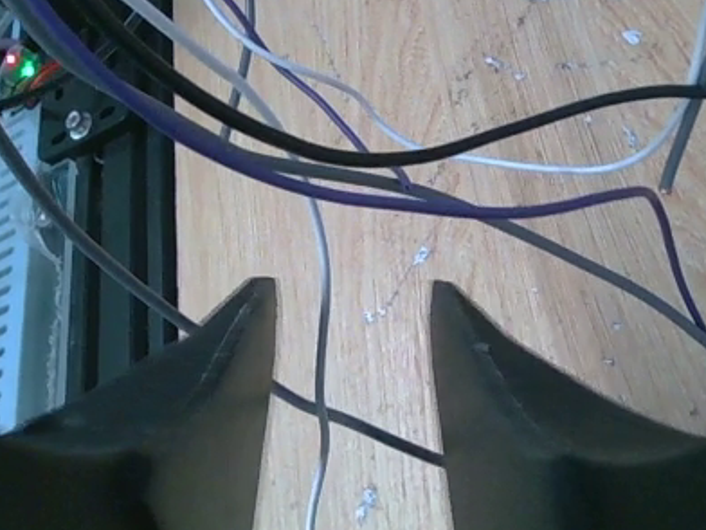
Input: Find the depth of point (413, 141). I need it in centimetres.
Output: It's 27.4 centimetres away.
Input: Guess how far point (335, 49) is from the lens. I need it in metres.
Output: It's 0.311 metres away.
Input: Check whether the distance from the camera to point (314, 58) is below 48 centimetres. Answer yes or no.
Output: Yes.
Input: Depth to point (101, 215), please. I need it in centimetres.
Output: Estimated at 35.4 centimetres.
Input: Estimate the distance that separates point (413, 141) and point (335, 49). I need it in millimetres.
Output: About 68 millimetres, straight-line.
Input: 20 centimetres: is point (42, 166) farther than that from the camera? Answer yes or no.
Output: Yes.
